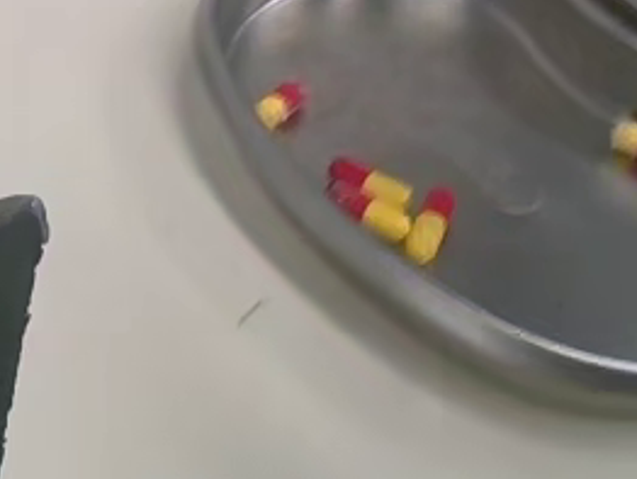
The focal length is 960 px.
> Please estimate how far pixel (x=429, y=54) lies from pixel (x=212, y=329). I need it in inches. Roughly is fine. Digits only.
5
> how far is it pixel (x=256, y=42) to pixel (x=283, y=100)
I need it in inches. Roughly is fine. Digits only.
1
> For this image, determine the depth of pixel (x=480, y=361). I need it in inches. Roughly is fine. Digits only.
8
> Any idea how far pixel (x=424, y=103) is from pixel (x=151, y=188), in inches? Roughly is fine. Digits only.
3
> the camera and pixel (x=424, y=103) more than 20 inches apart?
Nope.
